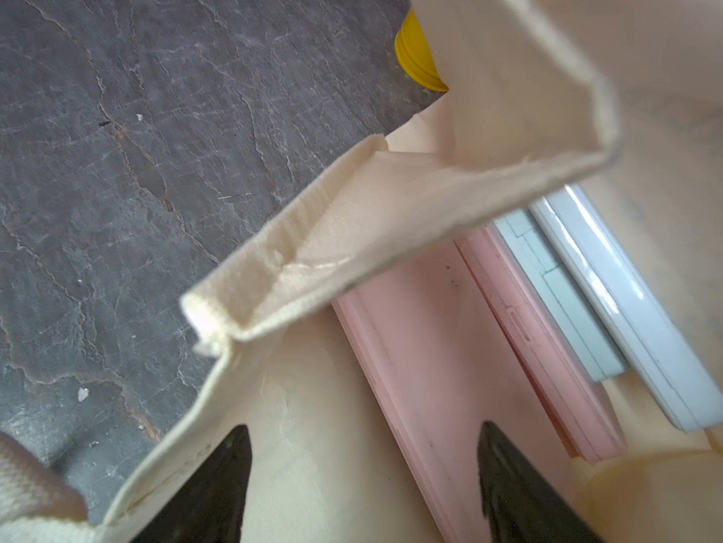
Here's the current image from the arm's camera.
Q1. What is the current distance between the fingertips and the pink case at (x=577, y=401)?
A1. 8.6 in

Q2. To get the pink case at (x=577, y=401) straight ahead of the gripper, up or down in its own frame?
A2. down

